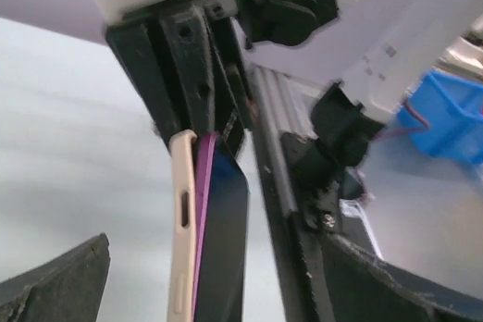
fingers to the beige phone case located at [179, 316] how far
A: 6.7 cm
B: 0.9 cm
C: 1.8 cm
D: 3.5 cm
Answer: D
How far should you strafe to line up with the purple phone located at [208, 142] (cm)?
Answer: left: 0.3 cm
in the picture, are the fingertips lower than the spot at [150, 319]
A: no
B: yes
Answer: A
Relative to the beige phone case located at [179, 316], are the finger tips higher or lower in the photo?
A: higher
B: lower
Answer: A
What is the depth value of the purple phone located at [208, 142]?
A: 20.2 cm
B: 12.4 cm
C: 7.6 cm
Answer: A
